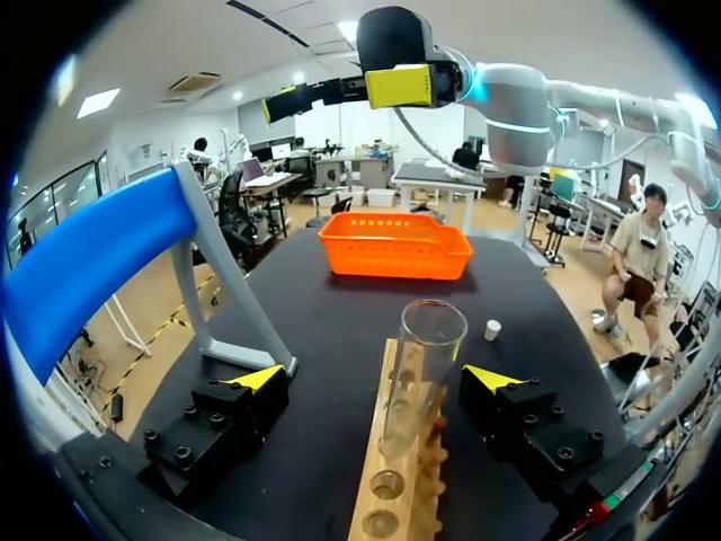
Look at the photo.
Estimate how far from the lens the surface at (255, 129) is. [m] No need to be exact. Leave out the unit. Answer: 4.51
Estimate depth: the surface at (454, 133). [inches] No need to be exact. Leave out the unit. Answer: 163
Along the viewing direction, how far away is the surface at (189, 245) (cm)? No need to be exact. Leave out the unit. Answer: 21
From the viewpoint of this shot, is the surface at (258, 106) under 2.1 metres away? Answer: No
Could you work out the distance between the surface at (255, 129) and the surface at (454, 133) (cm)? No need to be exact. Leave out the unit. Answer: 470
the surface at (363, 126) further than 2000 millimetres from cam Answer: Yes
